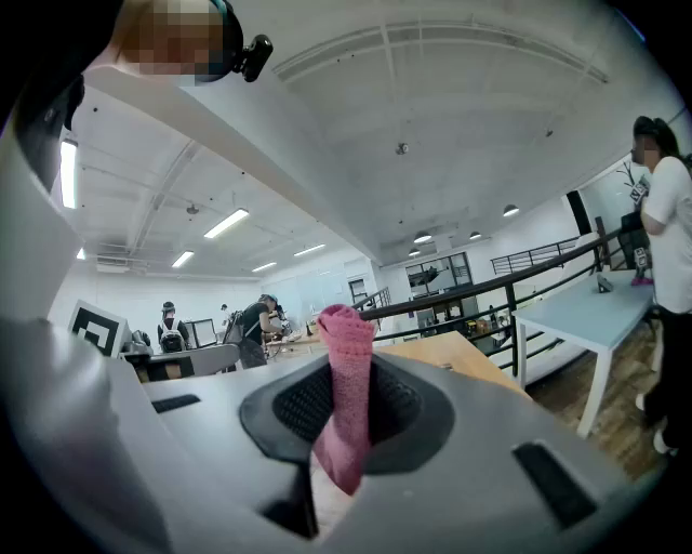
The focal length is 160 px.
Given point (462,326) and the pink cloth @ (343,346), the farther one from the lens is point (462,326).
Of point (373,317) and point (229,237), the one with the larger depth is point (229,237).
The 3D distance between the pink cloth @ (343,346) and point (462,326) comes to 7.5 m.
